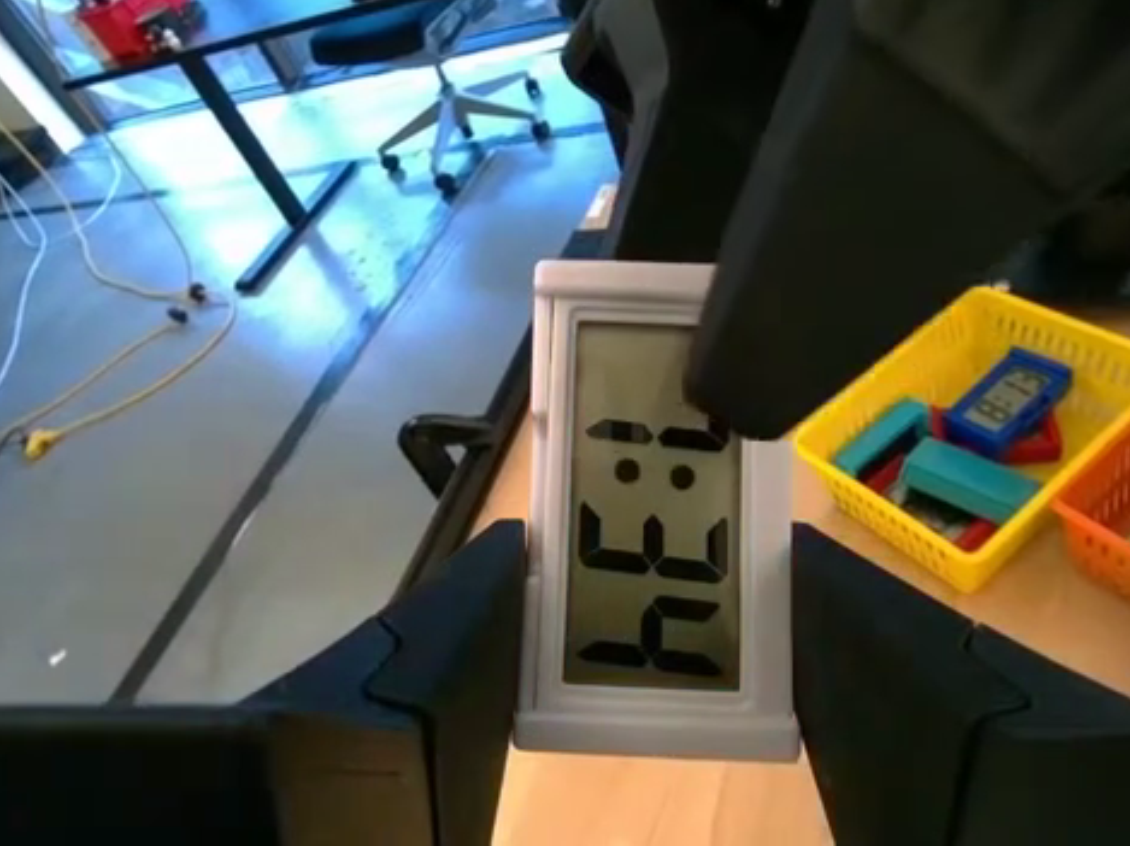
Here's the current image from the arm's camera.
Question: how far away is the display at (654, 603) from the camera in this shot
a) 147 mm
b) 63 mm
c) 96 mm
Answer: c)

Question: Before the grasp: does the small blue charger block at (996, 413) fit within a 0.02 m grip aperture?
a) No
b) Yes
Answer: a)

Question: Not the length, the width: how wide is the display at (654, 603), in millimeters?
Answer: 21 mm

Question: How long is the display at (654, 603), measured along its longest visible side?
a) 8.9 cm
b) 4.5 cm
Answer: b)

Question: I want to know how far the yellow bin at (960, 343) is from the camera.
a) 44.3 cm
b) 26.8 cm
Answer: a)

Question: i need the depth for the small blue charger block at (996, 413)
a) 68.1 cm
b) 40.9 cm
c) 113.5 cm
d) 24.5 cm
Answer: b)

